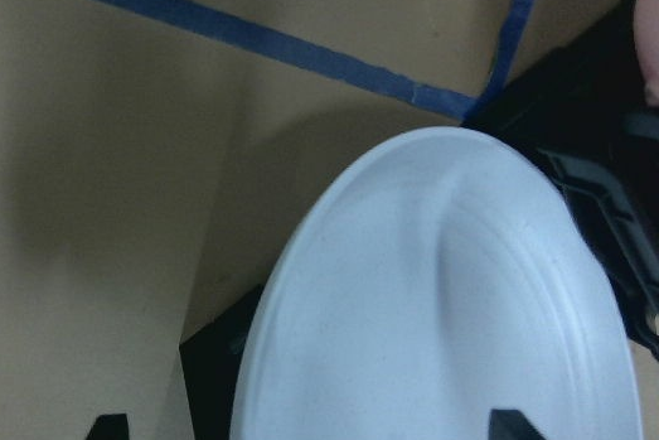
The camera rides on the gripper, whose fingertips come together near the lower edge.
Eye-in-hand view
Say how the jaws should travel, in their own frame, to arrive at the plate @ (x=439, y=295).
right: 2.0 in, up: 0.9 in, forward: 2.0 in
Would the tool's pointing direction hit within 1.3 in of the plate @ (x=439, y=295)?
no
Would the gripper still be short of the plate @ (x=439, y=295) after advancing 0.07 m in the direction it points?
no
